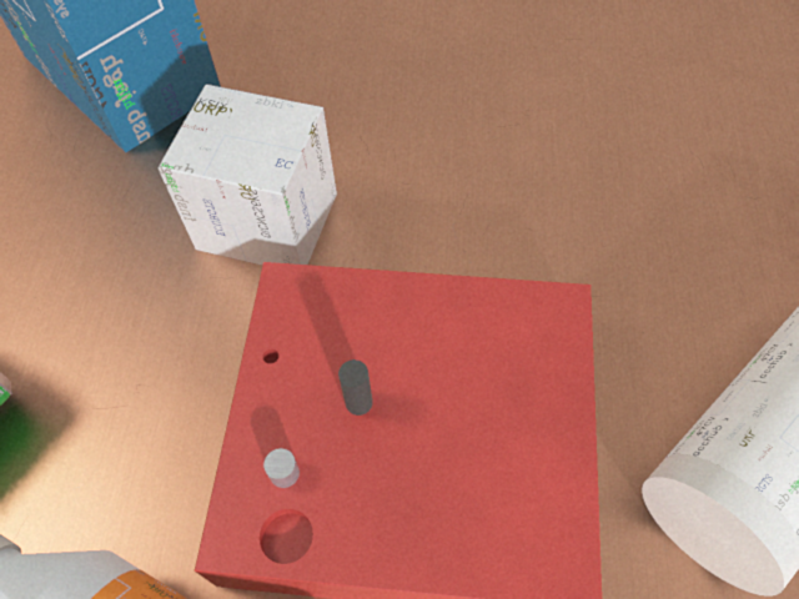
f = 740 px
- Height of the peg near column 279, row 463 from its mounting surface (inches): 0.5
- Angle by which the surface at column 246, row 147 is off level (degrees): 0
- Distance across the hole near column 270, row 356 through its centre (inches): 0.3
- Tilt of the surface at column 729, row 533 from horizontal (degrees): 90
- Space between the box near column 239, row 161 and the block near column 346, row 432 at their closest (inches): 0.7
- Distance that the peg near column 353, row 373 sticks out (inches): 1.3
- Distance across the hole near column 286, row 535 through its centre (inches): 0.9
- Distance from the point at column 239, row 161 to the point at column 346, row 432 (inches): 5.9
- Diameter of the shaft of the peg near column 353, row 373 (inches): 0.5
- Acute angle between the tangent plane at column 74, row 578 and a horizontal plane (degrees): 33
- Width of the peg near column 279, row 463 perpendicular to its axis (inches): 0.5
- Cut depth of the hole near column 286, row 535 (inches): 0.3
